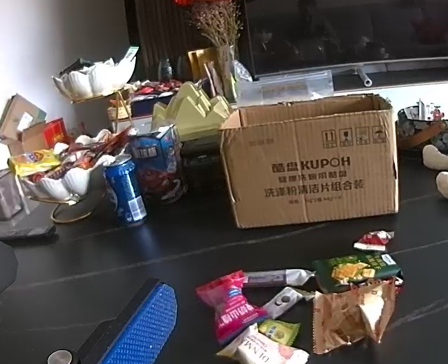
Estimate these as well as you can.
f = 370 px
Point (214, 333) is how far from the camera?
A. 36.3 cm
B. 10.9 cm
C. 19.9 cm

A

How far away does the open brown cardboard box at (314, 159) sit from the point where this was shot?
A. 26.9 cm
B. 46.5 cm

B

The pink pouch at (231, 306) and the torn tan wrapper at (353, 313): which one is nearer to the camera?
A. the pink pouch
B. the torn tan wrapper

B

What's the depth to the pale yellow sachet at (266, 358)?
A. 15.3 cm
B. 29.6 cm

B

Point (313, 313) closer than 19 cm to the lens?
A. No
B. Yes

A

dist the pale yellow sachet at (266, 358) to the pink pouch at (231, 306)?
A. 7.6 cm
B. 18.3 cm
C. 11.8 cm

A

